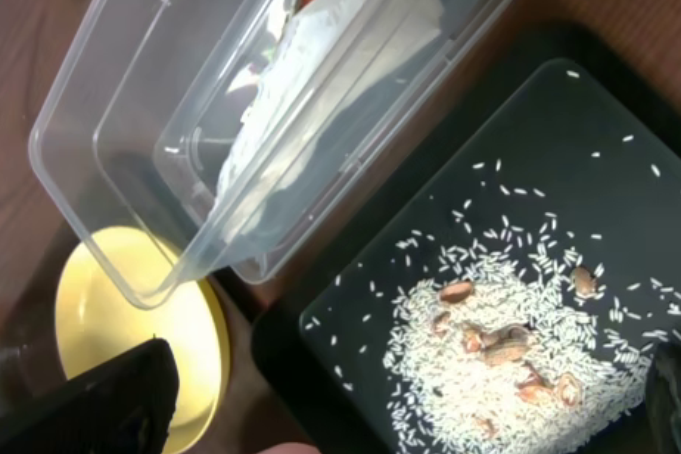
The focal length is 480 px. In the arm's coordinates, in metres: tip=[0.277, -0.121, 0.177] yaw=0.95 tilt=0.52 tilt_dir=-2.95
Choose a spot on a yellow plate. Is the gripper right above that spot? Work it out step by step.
Yellow plate: at (103, 326)
Going straight down, the gripper lands at: (534, 246)
Offset right in the image ≈ -0.359 m
Offset up in the image ≈ -0.093 m
Image right, in the arm's axes = (cos(yaw), sin(yaw)) = (cos(0.95), sin(0.95)) = (0.582, 0.813)
Image up, in the arm's axes = (-sin(yaw), cos(yaw)) = (-0.813, 0.582)
Move = offset right * image right + offset up * image up = -0.359 * (0.582, 0.813) + (-0.093) * (-0.813, 0.582) = (-0.133, -0.346) m
Target = tip + move = (0.277, -0.121) + (-0.133, -0.346) = (0.144, -0.467) m
Distance to move = sqrt((-0.133)^2 + (-0.346)^2) = 0.371 m
Lined up (within 0.02 m)? 0.371 >= 0.02, so no
